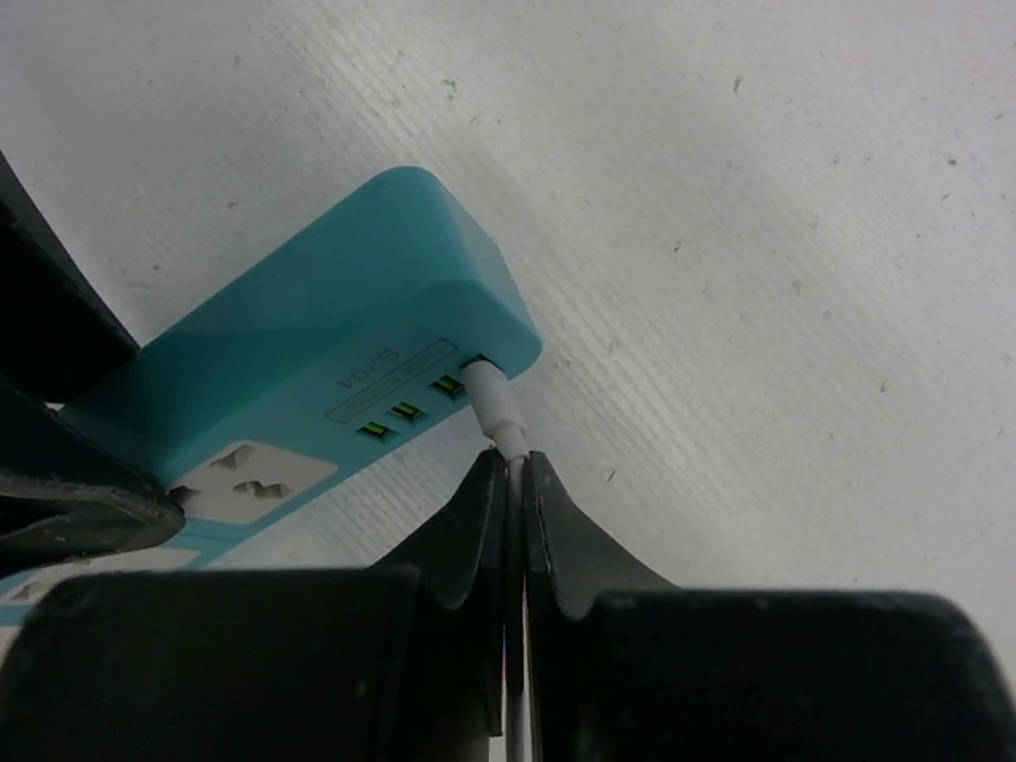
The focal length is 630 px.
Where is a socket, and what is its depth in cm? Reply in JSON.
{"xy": [319, 334], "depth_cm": 12.2}
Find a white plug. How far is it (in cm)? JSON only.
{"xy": [496, 408], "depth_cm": 13.6}
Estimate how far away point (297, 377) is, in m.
0.123
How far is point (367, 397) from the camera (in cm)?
13.8
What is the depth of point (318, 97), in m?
0.191
